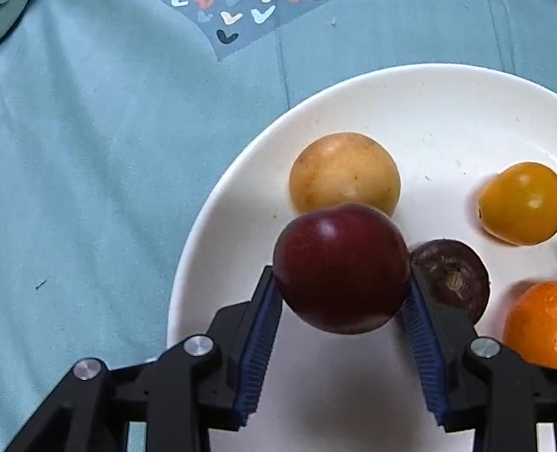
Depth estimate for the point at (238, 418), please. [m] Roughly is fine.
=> 0.07 meters
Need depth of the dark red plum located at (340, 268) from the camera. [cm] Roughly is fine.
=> 10 centimeters
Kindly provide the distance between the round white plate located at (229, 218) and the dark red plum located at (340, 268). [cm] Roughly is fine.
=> 6 centimeters
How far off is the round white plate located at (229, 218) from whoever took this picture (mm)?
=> 151 millimeters
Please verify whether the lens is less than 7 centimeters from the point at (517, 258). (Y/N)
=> N
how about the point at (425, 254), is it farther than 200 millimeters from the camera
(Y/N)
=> N
